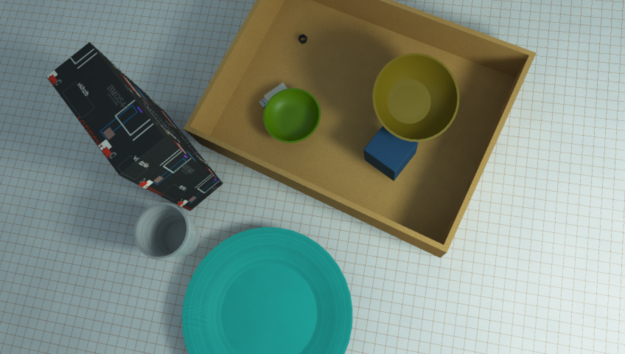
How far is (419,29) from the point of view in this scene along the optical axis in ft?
2.523

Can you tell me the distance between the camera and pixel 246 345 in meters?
0.719

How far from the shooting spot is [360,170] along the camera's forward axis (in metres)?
0.761

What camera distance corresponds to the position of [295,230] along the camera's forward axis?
2.476ft

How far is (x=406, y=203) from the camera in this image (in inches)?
29.17

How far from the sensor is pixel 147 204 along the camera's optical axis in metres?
0.793

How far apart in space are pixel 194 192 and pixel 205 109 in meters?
0.123

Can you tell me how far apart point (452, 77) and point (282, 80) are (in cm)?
26.5

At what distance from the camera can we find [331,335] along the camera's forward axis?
700mm

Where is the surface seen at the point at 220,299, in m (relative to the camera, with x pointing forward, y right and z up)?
(0.738, -0.132, -0.175)

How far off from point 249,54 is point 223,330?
0.419 meters

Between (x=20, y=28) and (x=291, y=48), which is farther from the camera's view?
(x=20, y=28)

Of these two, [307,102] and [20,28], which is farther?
[20,28]

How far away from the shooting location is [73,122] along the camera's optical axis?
0.844 meters

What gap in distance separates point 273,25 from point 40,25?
41.7 centimetres

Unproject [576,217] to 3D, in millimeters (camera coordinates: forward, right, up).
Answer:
(710, 365, -57)

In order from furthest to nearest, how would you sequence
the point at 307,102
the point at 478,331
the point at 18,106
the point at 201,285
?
the point at 18,106 → the point at 307,102 → the point at 201,285 → the point at 478,331

